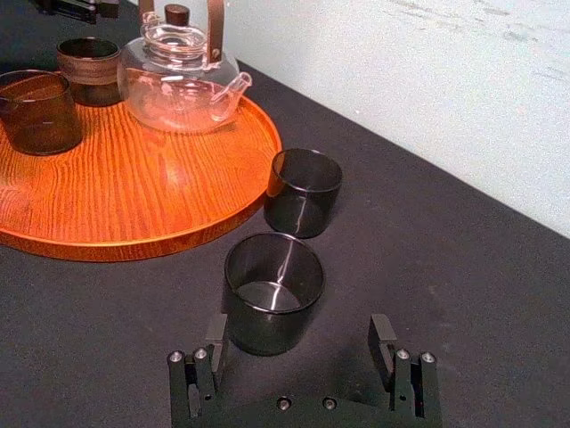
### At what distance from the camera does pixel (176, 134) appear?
It's 41.2 cm away.

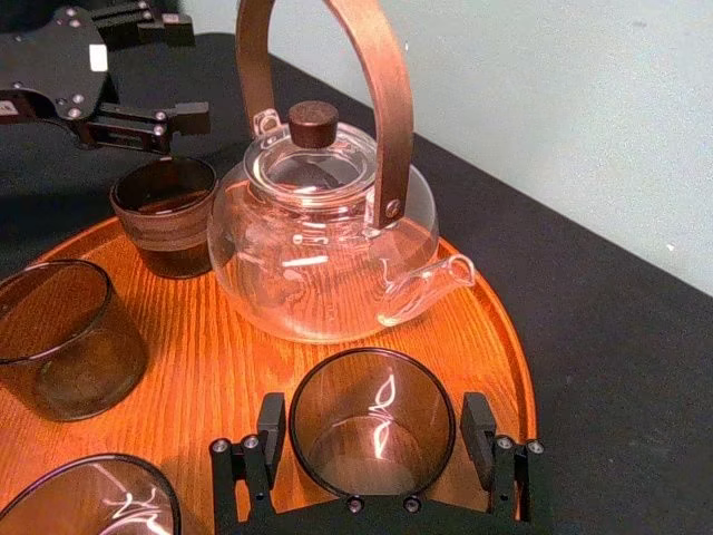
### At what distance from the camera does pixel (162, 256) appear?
It's 29.0 cm away.

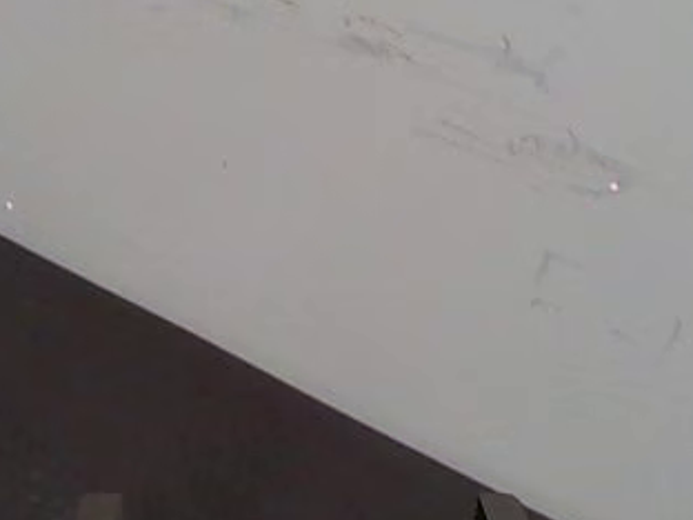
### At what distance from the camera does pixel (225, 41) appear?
It's 38.4 cm away.

